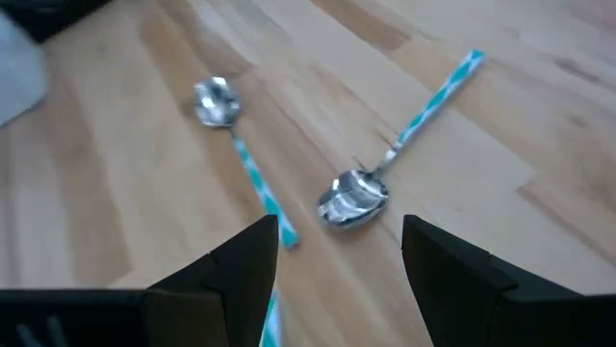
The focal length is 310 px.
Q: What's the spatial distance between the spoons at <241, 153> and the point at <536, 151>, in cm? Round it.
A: 21 cm
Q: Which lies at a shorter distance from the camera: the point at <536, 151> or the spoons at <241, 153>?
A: The point at <536, 151>
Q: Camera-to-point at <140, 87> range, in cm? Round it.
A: 33 cm
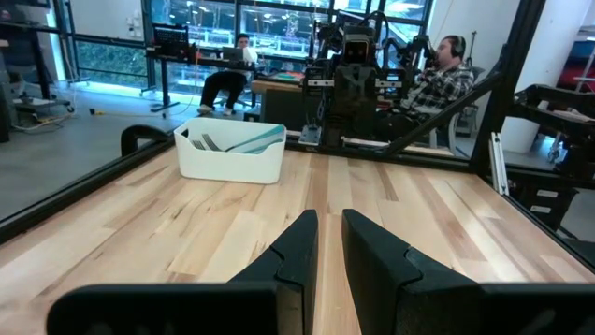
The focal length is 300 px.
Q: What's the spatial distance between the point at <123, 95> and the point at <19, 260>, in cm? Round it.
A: 513 cm
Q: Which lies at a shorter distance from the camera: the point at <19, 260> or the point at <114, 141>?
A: The point at <19, 260>
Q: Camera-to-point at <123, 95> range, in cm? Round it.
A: 469 cm
